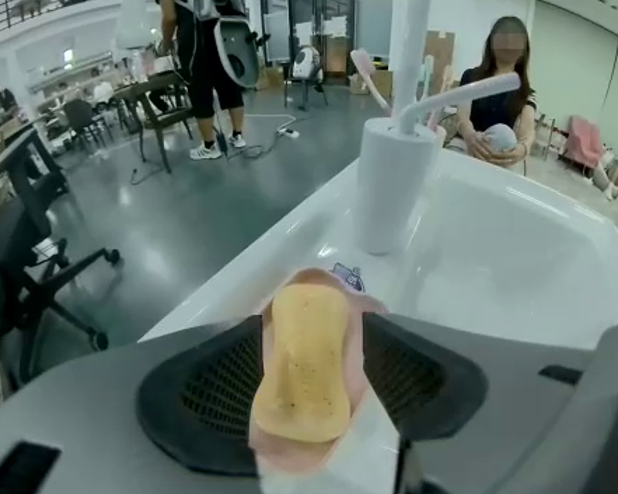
distance camera pixel column 209, row 228
Report lengths in cm.

96.0

What's the depth of pixel column 272, row 158 in this frame, in cm?

140.7

Is distance camera to pixel column 261, row 21 smaller than 150 cm? Yes or no?

No

Is pixel column 289, row 115 nearer to the camera than pixel column 168, row 237, or the other way round?

pixel column 168, row 237

What depth would a depth sensor at the camera report for pixel column 122, row 209, in cm?

107.7

